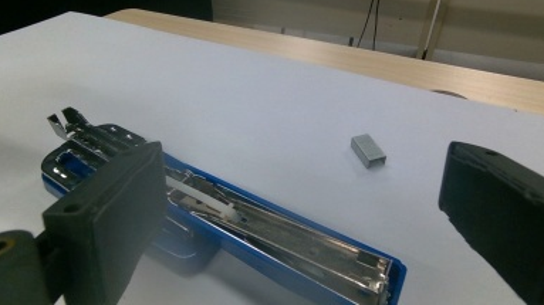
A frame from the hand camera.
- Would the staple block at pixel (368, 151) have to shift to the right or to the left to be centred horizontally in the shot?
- Left
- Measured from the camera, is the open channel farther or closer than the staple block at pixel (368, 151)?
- Closer
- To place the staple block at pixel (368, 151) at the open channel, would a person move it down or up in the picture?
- Down
